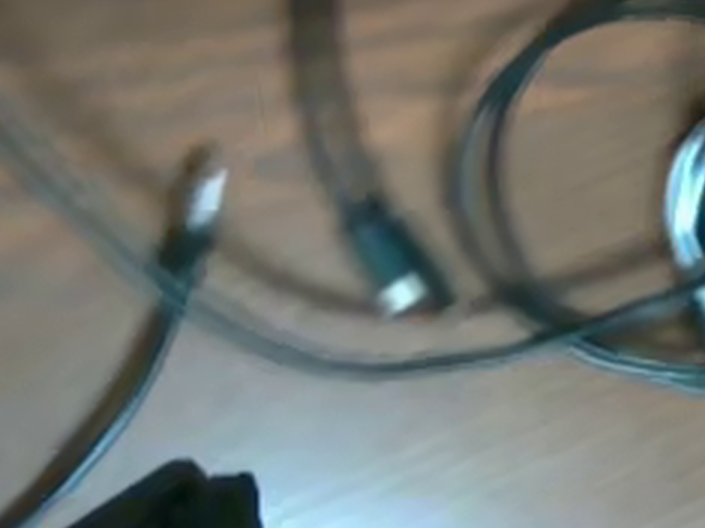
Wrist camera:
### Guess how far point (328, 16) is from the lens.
Roughly 11.0 inches.

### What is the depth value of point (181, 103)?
Roughly 10.8 inches.

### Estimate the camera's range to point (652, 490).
Roughly 11.8 inches.

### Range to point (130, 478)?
Roughly 10.8 inches.

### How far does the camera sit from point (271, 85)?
Roughly 10.9 inches.

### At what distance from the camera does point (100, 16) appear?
Roughly 10.6 inches.

